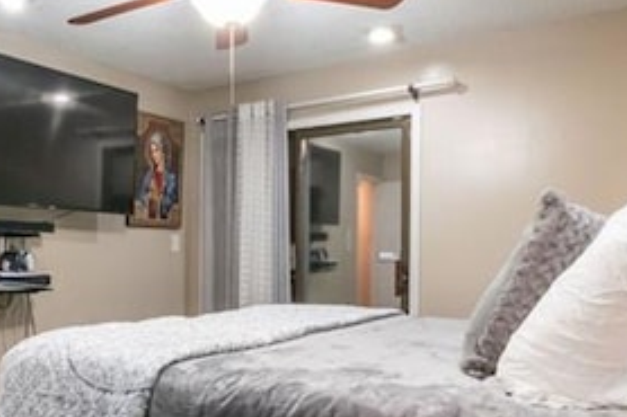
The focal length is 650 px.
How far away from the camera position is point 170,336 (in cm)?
193

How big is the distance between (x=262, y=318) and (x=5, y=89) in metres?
1.81

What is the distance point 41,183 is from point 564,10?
110 inches

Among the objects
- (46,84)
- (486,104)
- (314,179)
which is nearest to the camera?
(46,84)

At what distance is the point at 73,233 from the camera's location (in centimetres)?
382

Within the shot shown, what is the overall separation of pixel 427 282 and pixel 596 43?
1485 millimetres

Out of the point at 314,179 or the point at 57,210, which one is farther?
the point at 314,179

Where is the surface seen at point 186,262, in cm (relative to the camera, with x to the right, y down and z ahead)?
(-99, 42, 490)

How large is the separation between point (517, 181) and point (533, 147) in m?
0.19

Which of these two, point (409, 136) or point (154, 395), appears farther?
point (409, 136)

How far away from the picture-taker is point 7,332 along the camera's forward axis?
333 cm

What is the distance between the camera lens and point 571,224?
1729 millimetres

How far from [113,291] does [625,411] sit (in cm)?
335

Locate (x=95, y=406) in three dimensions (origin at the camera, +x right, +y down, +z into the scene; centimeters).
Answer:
(-56, 52, 158)

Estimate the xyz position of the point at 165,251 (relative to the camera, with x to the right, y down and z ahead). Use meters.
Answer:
(-1.10, 0.32, 4.67)

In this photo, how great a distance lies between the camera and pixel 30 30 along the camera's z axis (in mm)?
3430

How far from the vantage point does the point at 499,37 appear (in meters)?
4.01

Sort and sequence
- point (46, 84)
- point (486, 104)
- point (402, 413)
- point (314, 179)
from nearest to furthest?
point (402, 413)
point (46, 84)
point (486, 104)
point (314, 179)

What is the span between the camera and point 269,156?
448 centimetres

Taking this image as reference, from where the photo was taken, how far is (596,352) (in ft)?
4.71

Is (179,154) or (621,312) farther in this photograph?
(179,154)

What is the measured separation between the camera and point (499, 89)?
4.00m

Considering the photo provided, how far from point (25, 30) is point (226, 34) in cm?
123
